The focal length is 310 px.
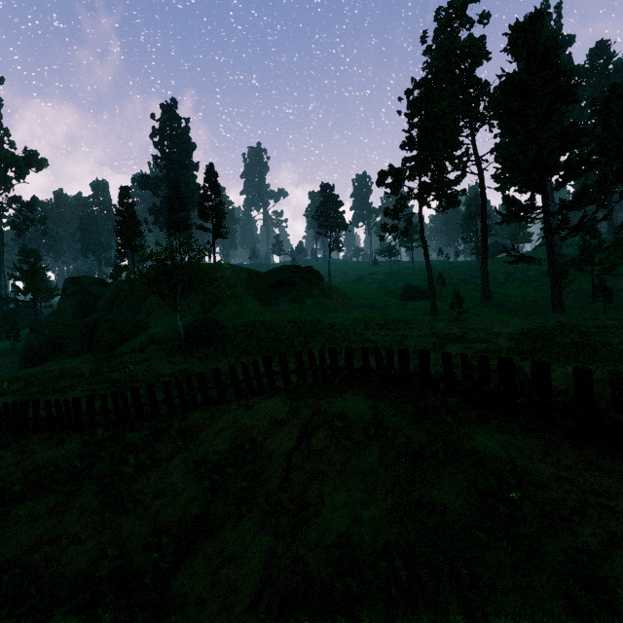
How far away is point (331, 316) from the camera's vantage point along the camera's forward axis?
40531 millimetres

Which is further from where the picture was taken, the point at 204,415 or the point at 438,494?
the point at 204,415

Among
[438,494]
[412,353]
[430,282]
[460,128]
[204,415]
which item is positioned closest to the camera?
[438,494]

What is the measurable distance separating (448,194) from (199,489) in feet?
137

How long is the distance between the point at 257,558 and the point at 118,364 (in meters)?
25.7

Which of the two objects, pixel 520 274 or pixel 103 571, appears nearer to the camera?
pixel 103 571

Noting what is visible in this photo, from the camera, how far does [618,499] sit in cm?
398

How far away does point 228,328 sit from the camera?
1415 inches

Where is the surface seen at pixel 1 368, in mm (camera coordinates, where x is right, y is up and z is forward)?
(-35831, -6581, 36000)

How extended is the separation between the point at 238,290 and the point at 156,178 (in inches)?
1776

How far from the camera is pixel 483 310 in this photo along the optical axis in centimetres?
4038

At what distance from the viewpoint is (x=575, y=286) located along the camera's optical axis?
51906 mm

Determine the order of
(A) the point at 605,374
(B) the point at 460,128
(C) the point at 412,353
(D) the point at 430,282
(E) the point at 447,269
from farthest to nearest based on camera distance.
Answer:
(E) the point at 447,269, (B) the point at 460,128, (D) the point at 430,282, (C) the point at 412,353, (A) the point at 605,374

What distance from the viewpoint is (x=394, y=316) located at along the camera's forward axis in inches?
1576

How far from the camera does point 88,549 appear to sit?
7.18 m

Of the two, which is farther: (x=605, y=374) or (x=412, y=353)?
(x=412, y=353)

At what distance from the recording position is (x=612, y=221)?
7681cm

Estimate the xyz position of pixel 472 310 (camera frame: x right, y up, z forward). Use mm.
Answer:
(21075, 191, 40750)

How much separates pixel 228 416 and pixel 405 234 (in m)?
36.2

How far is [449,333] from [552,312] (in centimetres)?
1576

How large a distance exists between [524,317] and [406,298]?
1996 cm

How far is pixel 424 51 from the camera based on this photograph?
4456 cm

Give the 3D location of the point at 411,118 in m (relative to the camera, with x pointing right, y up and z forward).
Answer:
(12.45, 24.11, 38.88)
